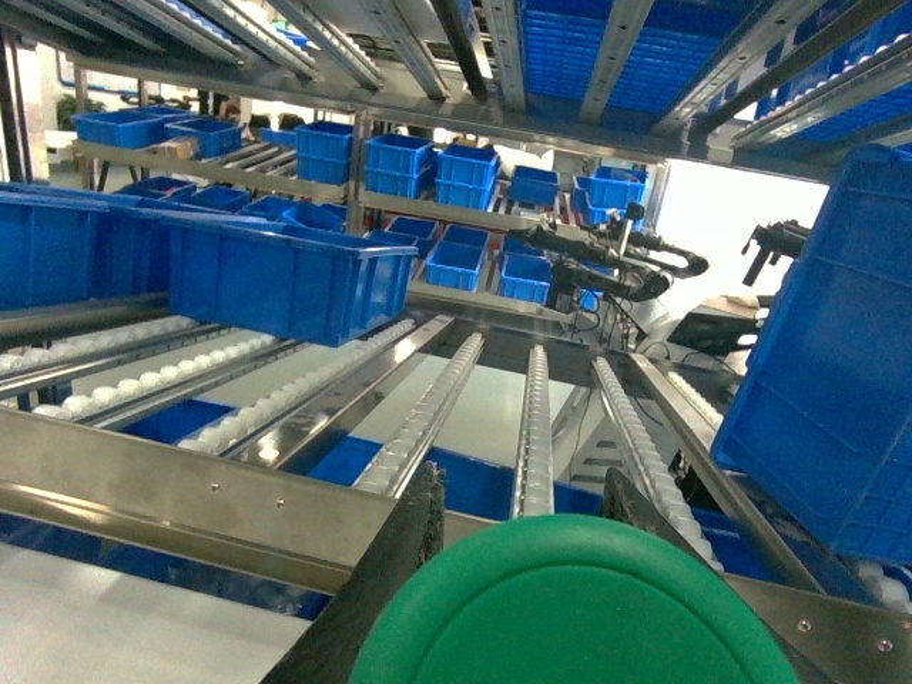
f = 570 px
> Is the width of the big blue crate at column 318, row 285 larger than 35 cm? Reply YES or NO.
NO.
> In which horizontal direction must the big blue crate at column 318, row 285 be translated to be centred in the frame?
Right.
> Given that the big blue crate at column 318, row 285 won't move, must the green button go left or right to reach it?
Left.
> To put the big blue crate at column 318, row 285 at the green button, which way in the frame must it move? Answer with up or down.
Down.
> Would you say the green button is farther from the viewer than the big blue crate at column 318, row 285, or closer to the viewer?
Closer.
